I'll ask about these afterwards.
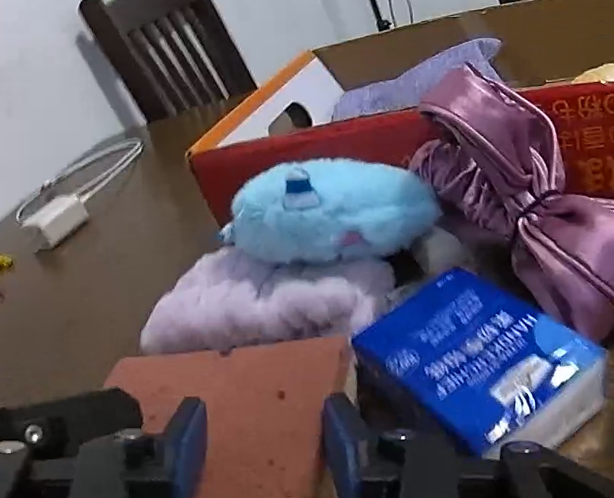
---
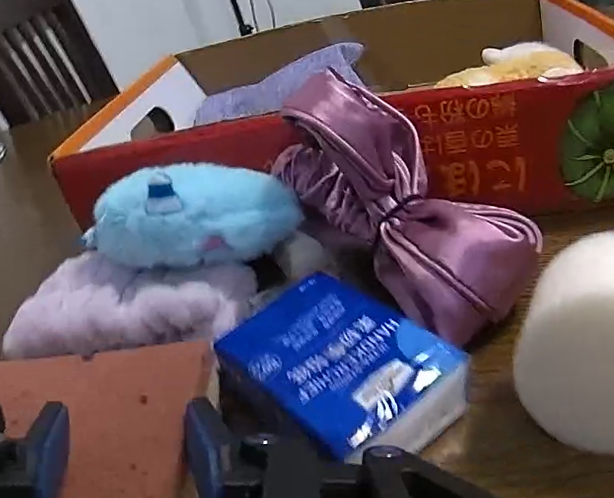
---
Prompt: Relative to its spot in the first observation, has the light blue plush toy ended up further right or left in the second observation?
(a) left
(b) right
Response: a

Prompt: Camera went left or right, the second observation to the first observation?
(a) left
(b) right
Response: a

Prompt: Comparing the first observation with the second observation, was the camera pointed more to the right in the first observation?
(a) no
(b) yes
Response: a

